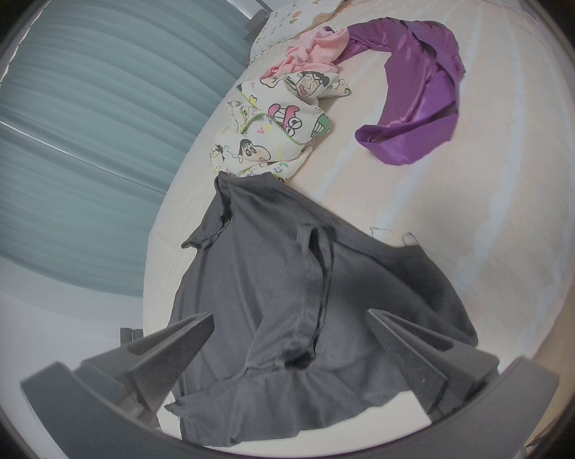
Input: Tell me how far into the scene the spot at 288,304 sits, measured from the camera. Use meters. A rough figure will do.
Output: About 0.15 metres
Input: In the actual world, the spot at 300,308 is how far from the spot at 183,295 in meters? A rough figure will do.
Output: About 0.31 metres
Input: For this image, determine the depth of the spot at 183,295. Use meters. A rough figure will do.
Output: About 0.32 metres
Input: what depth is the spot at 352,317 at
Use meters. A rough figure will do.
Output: About 0.11 metres
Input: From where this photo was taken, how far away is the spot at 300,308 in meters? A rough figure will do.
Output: About 0.14 metres
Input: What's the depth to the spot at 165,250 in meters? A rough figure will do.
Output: About 0.58 metres
